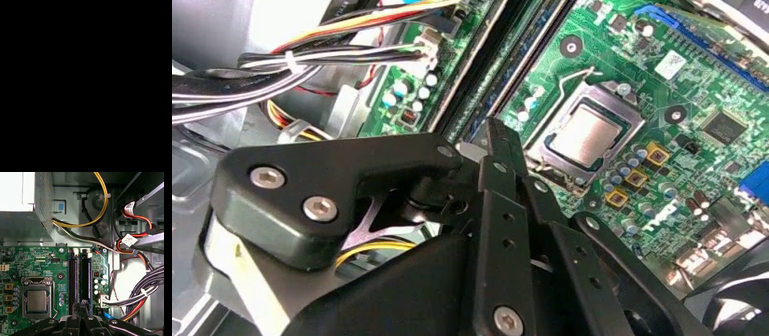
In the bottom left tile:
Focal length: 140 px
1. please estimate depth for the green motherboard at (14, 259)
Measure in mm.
Depth: 214 millimetres.
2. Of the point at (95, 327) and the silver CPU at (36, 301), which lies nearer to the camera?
It looks like the point at (95, 327) is nearer.
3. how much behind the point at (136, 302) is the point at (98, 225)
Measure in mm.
Close to 63 millimetres.
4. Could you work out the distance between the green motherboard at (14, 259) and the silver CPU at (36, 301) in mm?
I get 78 millimetres.
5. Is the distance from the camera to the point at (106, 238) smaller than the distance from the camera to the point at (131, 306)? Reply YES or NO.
NO
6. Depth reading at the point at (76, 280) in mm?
Depth: 221 millimetres.
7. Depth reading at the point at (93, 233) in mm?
Looks like 243 millimetres.
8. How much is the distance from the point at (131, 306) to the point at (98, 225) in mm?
Best guess: 140 millimetres.
